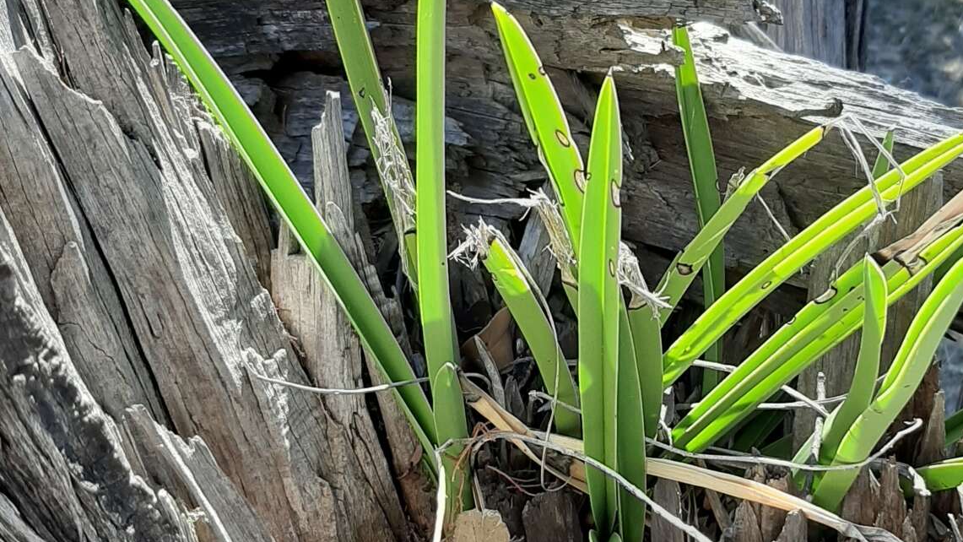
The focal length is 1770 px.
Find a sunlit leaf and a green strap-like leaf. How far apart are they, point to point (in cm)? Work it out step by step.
Sunlit leaf: at (600, 306), depth ≈ 77.5 cm
Green strap-like leaf: at (436, 142), depth ≈ 77.6 cm
Difference in the image plane ≈ 10.2 cm
Depth difference = 77.6 - 77.5 = 0.1 cm
Straight-line distance = √(difference in the image plane² + depth difference²) = √(10.2² + 0.1²) = 10.2 cm
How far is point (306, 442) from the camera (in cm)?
82.0
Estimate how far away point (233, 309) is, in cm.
81.0
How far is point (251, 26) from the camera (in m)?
1.021
